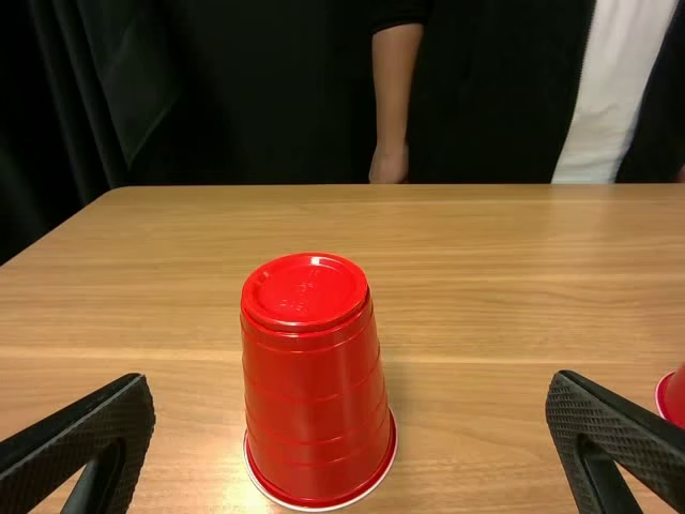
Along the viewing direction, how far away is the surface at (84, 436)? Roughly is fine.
about 63 mm

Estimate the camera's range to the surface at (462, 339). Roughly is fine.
about 328 mm

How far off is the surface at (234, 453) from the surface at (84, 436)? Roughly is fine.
about 208 mm

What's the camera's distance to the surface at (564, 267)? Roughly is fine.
about 414 mm

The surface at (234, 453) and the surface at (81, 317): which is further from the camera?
the surface at (81, 317)

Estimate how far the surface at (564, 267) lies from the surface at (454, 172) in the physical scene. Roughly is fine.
about 286 mm

